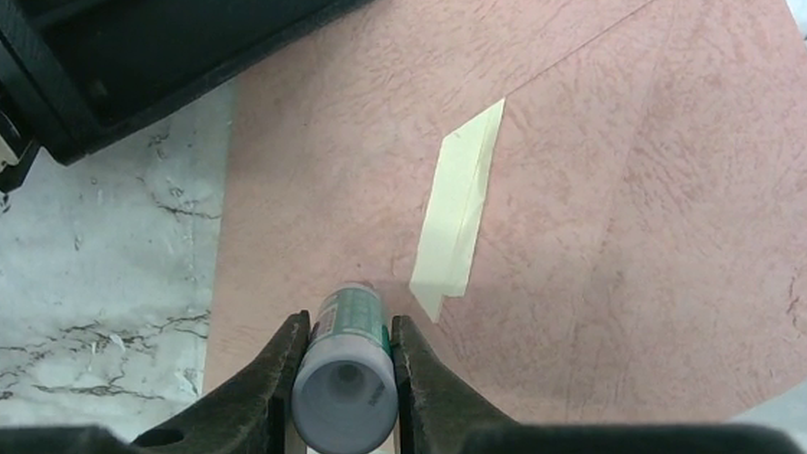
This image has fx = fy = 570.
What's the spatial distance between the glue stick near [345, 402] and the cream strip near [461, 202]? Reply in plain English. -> A string stretched from the glue stick near [345, 402] to the cream strip near [461, 202] would measure 0.079 m.
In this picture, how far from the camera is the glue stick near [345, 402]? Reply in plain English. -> In camera coordinates, the glue stick near [345, 402] has a depth of 0.102 m.
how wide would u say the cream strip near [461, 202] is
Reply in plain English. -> To grasp the cream strip near [461, 202], the gripper must open about 0.016 m.
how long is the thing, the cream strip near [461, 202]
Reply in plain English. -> The longest measurement of the cream strip near [461, 202] is around 0.061 m.
